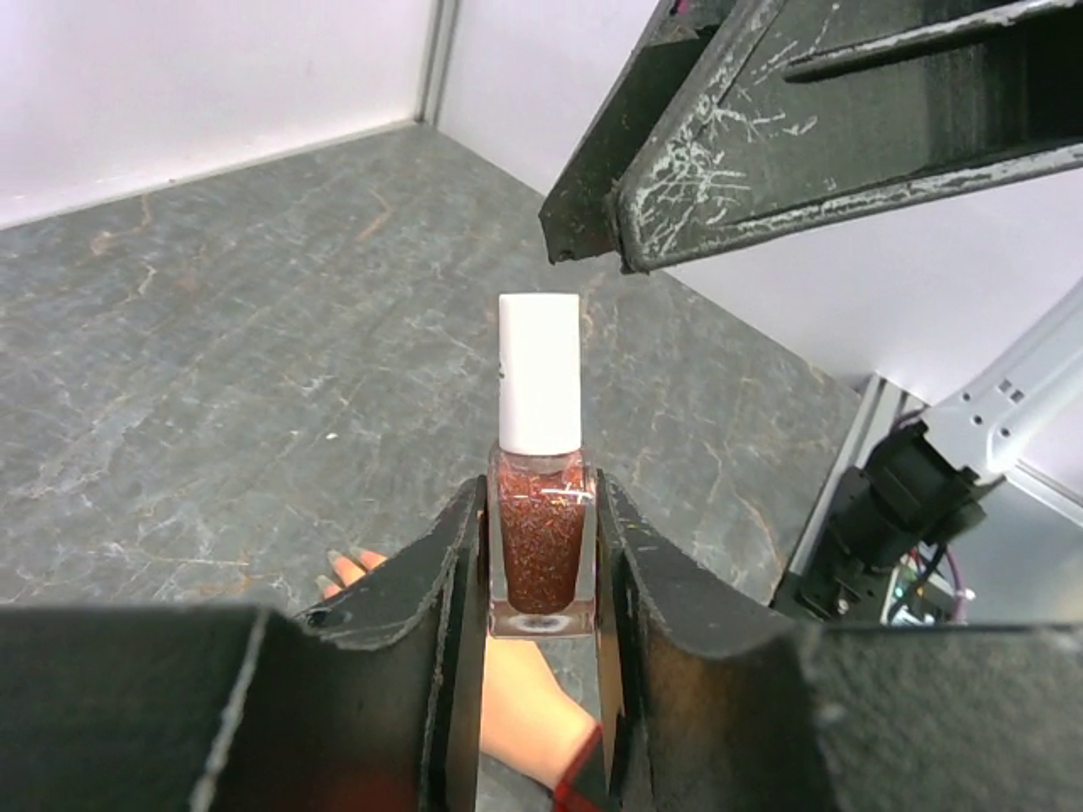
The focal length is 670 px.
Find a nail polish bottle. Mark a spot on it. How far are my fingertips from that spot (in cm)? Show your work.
Where the fingertips would meet: pixel (543, 491), depth ~ 14.9 cm
Nail polish bottle: pixel (544, 520), depth ~ 12.1 cm
Ahead = object depth - fingertip depth = 12.1 - 14.9 = -2.8 cm
Right of the fingertips ~ 0.0 cm
Down from the fingertips ~ 0.2 cm
Total distance = sqrt(ahead**2 + right**2 + down**2) = sqrt((-2.8)**2 + 0.0**2 + 0.2**2) = 2.8 cm
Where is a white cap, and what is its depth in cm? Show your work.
Pixel: (538, 322)
Edge pixels: (540, 295), (540, 455)
Span in pixels = 455 - 295 = 160 px
Physical span ~ 3.0 cm
Distance = focal length * physical span / span in pixels = 670 * 3.0 / 160 = 12.6 cm
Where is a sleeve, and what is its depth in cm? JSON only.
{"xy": [577, 787], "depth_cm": 35.5}
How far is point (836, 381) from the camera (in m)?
0.79
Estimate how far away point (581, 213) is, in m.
0.14
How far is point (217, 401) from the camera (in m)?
0.51
